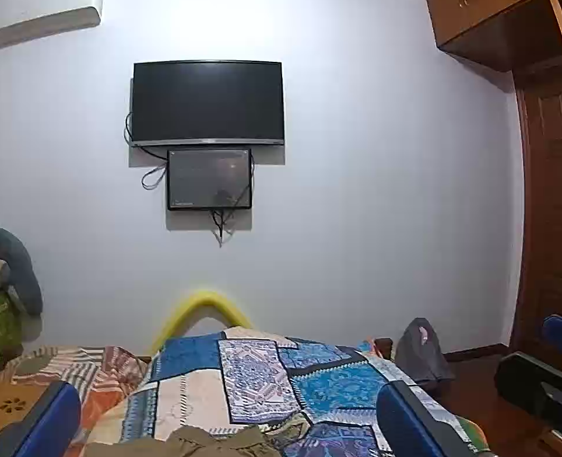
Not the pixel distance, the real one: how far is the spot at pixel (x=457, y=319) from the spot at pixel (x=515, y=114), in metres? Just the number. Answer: 1.54
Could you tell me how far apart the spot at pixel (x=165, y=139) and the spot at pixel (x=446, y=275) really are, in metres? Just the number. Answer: 1.77
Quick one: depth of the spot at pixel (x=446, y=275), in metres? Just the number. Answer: 2.06
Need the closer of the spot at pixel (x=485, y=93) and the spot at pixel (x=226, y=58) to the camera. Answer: spot at pixel (x=226, y=58)
